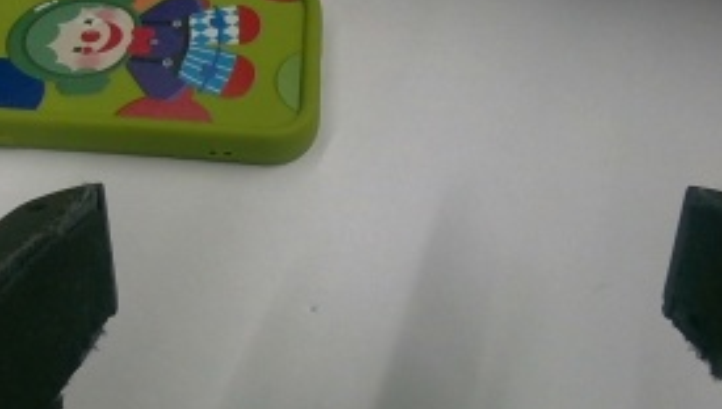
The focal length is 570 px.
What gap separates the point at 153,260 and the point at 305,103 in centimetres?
6.3

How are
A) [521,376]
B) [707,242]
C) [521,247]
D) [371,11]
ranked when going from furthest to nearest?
[371,11] → [521,247] → [521,376] → [707,242]

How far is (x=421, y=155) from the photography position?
0.595 ft

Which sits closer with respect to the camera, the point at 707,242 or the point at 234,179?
the point at 707,242

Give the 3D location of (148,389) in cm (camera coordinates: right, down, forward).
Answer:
(-4.9, 4.3, 13.3)

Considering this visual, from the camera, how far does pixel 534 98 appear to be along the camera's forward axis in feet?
0.665

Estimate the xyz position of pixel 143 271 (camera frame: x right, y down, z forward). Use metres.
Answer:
(-0.057, 0.017, 0.147)

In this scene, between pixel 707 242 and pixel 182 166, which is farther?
pixel 182 166

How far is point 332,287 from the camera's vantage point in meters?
0.153

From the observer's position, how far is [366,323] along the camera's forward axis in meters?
0.149

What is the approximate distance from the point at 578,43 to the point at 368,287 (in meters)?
0.136

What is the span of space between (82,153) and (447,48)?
0.426ft

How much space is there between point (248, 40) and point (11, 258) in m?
0.132

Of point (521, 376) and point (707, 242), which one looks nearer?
point (707, 242)

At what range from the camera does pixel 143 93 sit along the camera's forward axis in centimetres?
16.4

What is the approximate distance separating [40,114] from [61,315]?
0.340ft

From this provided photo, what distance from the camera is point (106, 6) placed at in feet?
0.594

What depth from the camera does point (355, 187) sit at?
0.171 m

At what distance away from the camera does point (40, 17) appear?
174 mm

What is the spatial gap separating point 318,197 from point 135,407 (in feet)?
0.237

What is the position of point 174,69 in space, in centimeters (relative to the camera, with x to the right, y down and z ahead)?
(-5.7, -4.2, 17.1)

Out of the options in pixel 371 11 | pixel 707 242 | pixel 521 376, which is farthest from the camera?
pixel 371 11

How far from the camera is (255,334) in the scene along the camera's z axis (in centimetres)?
14.3
